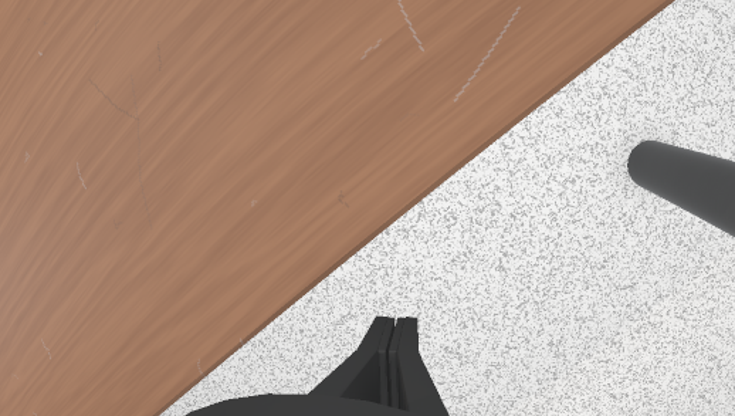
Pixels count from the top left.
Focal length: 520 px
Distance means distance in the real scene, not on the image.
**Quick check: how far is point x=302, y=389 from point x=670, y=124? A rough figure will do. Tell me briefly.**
Somewhere around 35 inches.

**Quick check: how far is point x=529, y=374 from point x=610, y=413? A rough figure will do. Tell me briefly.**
Somewhere around 8 inches.

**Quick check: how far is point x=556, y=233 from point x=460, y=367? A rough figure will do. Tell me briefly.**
Somewhere around 13 inches.

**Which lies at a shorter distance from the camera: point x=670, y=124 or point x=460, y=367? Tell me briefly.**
Point x=670, y=124, by the look of it.

